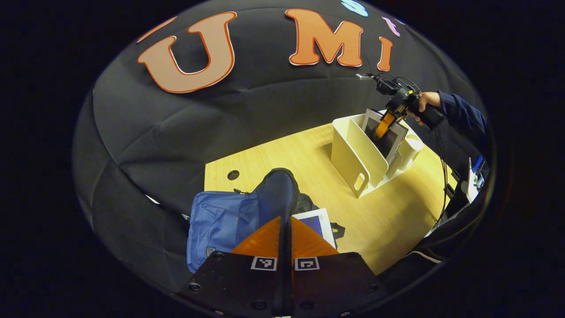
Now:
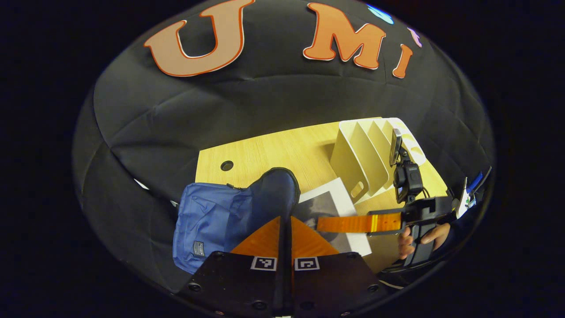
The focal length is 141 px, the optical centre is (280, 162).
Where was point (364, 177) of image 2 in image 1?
[364, 169]
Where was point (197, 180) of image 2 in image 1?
[206, 190]
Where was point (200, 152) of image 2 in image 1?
[206, 164]
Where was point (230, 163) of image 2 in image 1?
[236, 172]
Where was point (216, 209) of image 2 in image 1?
[225, 215]
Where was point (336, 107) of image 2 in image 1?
[329, 108]
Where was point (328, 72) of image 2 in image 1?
[316, 75]
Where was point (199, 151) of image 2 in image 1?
[206, 164]
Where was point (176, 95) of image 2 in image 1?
[178, 111]
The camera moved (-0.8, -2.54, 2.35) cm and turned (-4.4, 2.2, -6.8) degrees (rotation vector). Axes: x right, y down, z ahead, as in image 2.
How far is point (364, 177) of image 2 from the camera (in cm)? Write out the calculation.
Match in image 1: (364, 169)
Lens distortion: too large to triangulate
Depth by eye: about 33.3 cm
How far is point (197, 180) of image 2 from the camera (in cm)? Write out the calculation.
Match in image 1: (206, 190)
Lens distortion: too large to triangulate
Depth by eye: about 51.4 cm
